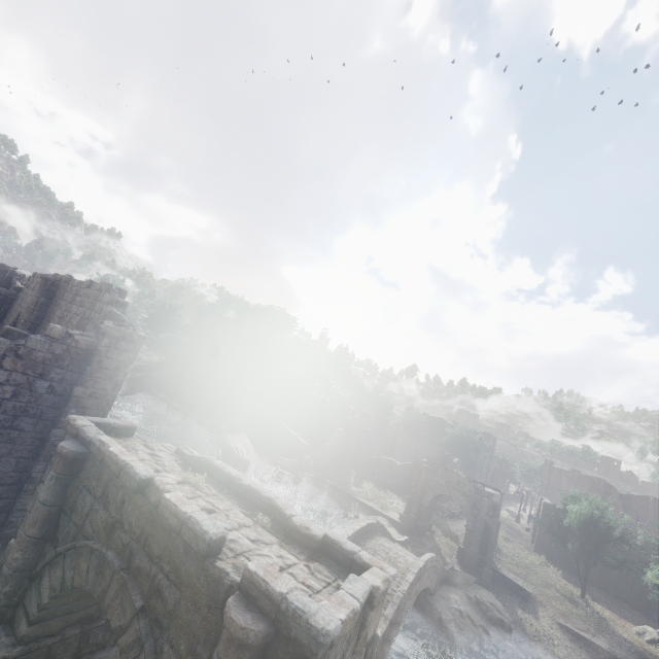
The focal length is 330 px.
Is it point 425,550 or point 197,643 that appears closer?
point 197,643

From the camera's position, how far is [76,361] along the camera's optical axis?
36.1 ft

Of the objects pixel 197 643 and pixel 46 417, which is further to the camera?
pixel 46 417

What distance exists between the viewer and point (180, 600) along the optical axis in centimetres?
482

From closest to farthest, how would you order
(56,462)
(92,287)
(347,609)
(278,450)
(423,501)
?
1. (347,609)
2. (56,462)
3. (92,287)
4. (423,501)
5. (278,450)

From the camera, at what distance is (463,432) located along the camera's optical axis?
229 feet

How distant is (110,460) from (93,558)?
1648mm

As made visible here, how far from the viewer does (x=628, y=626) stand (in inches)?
1080

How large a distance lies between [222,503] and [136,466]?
1.87 metres

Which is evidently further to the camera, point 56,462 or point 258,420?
point 258,420

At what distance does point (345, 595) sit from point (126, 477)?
450 centimetres

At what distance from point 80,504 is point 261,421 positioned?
133ft

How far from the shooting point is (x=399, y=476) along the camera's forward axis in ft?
143

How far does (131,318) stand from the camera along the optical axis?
7619 centimetres

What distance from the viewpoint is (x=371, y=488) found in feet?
127

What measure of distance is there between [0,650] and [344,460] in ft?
123

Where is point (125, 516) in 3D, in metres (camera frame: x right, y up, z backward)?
(-3.70, -3.38, -5.96)

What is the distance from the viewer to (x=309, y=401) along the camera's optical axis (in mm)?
54000

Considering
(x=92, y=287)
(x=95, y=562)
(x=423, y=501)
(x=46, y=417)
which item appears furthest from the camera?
(x=423, y=501)

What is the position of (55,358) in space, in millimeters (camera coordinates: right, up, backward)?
(-8797, -941, -10562)

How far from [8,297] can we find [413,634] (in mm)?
34516

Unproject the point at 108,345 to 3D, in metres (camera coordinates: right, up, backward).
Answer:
(-7.61, -0.55, -11.36)

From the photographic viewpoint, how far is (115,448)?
6.86 meters
